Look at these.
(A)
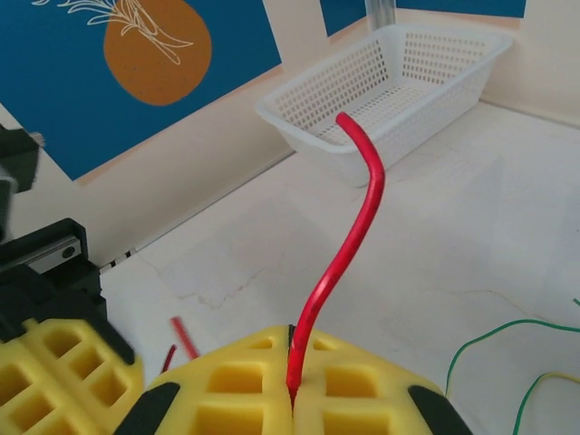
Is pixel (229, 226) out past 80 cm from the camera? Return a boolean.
false
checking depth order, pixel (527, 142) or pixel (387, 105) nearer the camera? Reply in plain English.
pixel (527, 142)
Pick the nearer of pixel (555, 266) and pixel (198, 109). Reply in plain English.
Looks like pixel (555, 266).
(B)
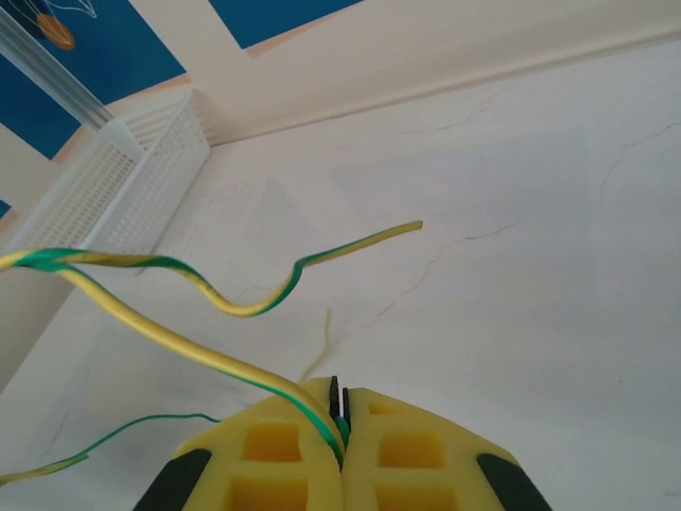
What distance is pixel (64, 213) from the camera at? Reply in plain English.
Maybe 71.9 cm.
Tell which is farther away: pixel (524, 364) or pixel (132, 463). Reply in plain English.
pixel (132, 463)
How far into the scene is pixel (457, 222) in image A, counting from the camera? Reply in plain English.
Looks like 44.5 cm.
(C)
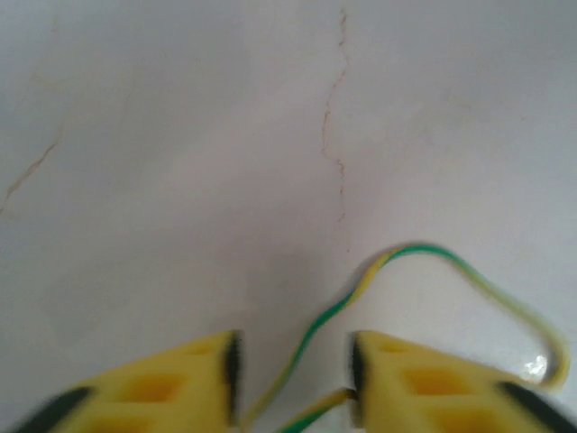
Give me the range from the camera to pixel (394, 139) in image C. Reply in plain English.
I'd estimate 13.3 cm.
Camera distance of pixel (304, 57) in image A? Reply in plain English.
Pixel (304, 57) in image A sits about 67.0 cm away.
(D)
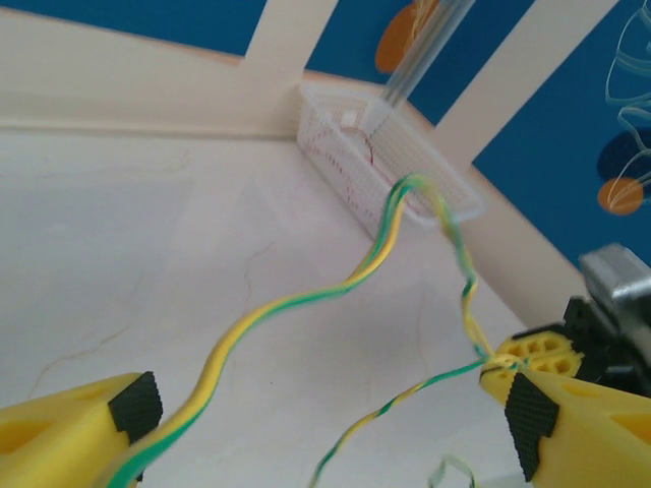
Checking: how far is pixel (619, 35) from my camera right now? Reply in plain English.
Maybe 62.4 cm.
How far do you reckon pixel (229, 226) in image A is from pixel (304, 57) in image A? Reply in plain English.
Straight line: 35.4 cm.
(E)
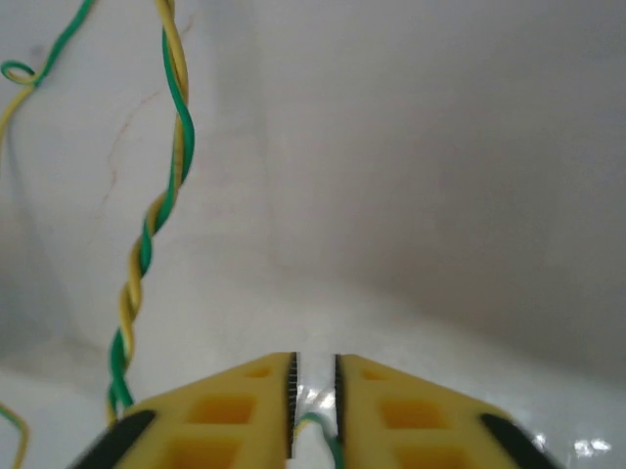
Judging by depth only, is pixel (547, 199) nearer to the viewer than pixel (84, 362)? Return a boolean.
true
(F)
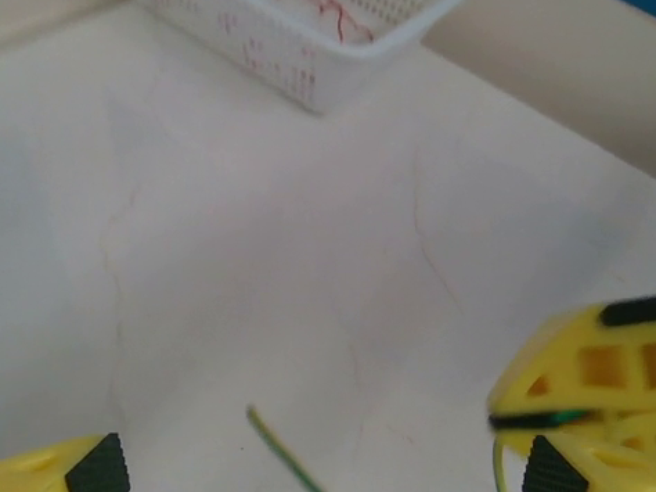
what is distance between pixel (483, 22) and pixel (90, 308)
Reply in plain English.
Roughly 55.9 cm.
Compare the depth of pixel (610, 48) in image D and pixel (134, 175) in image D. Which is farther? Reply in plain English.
I'd go with pixel (610, 48) in image D.
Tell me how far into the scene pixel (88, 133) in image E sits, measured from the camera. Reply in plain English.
Estimated at 15.1 cm.
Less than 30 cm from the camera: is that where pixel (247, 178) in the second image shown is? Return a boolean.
false
